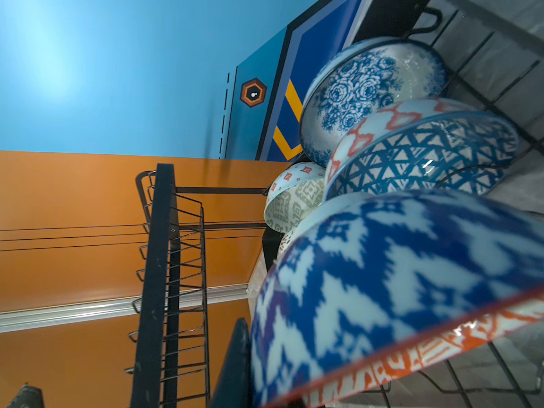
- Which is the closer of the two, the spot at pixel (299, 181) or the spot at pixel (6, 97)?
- the spot at pixel (299, 181)
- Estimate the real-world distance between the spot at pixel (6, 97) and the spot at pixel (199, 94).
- 265 millimetres
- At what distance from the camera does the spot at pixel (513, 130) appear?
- 133 millimetres
